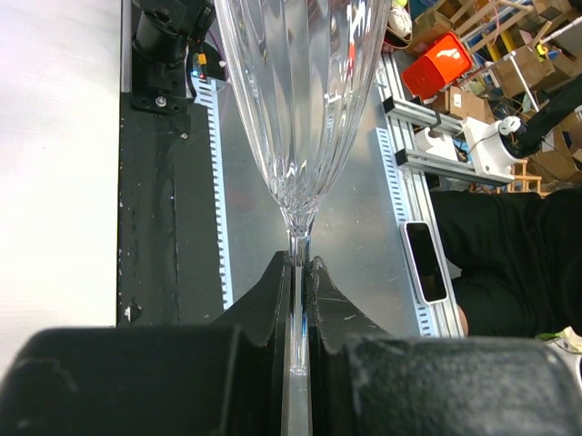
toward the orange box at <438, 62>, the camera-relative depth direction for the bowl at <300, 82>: farther
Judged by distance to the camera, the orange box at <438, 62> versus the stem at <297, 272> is farther.
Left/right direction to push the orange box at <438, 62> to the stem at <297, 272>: left.
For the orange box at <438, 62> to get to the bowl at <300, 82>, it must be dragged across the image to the left.
